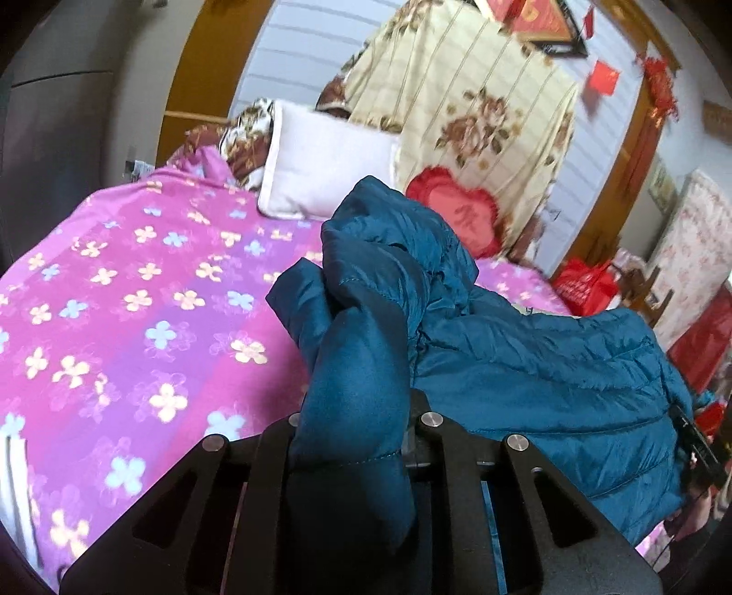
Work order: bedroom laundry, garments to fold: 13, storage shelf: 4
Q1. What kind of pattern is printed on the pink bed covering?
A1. Floral

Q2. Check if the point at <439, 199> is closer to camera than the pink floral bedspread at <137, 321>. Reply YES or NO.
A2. NO.

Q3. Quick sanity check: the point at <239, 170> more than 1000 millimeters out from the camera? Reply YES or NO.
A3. NO.

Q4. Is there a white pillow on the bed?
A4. Yes, there is.

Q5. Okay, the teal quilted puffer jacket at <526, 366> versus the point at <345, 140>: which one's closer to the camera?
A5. The teal quilted puffer jacket at <526, 366>.

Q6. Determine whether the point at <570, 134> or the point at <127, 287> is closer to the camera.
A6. The point at <127, 287>.

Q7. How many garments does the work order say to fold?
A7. 13 garments

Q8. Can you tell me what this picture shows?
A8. A gripper holds up a puffy teal garment in front of a bed with a pink flowered cover, a white pillow and a red cushion.

